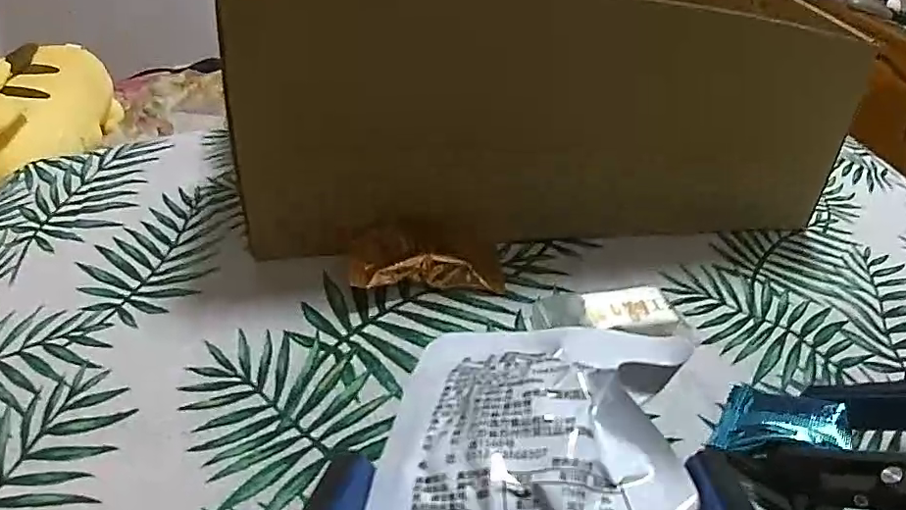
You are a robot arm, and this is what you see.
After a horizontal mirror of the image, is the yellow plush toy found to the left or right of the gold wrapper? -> Right
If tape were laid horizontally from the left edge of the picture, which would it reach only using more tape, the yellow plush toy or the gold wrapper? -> The gold wrapper
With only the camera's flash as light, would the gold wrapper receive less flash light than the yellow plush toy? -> No
